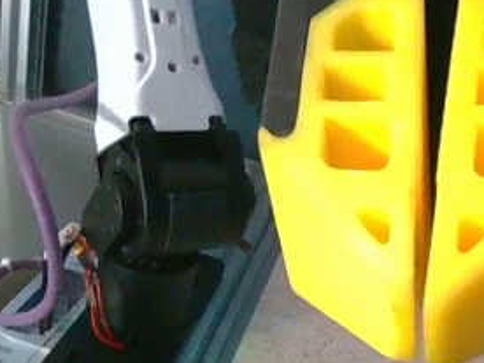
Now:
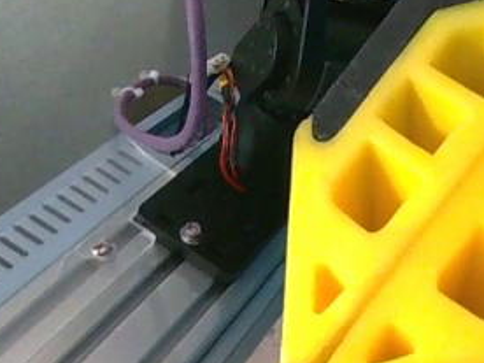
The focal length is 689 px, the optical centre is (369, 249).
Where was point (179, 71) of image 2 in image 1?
[31, 252]
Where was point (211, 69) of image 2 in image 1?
[63, 240]
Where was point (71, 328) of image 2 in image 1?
out of view
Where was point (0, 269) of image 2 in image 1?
out of view
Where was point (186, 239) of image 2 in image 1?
out of view
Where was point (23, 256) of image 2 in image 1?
out of view
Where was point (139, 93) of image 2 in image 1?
out of view
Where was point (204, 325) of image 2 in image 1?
out of view
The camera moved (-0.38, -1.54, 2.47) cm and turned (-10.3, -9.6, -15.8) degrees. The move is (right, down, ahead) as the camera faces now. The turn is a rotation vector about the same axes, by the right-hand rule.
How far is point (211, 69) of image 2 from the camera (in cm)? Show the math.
Match in image 1: (63, 240)
Lens distortion: small
Without the rotation = (63, 240) rotated by (10.3, 9.6, 15.8) degrees = (215, 54)
Disparity in y = 54 - 69 = -15 px
Pixels from centre = 54 - 249 = -195 px
Depth = (focal length × move down - pixels from centre × move ahead) / disparity = (689 × (-1.54) - (-195) × 2.47) / (-15) = (-1061.06 - (-481.65)) / (-15) = -579.41 / (-15) = 38.6 cm
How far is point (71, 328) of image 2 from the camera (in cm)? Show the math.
Match in image 1: out of view, so can't triangulate
Estimated depth ≈ 34.1 cm
